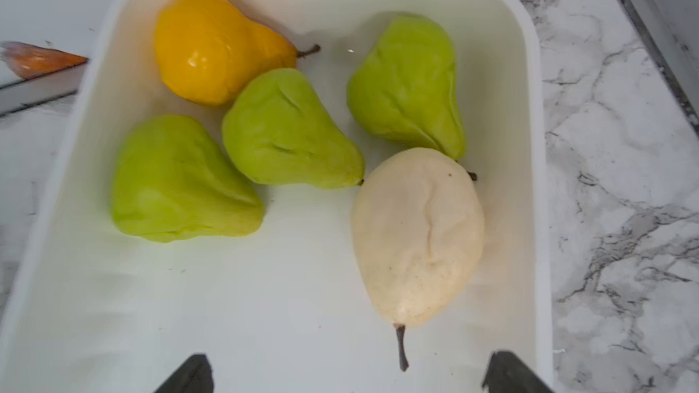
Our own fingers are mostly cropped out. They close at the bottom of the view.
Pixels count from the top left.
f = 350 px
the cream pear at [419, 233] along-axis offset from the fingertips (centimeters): 7.9
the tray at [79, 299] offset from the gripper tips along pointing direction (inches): 3.3
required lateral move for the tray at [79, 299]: left
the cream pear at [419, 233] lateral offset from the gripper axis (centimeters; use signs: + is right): 3.7
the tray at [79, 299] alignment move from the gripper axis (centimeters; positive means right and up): (-14.9, -5.9)
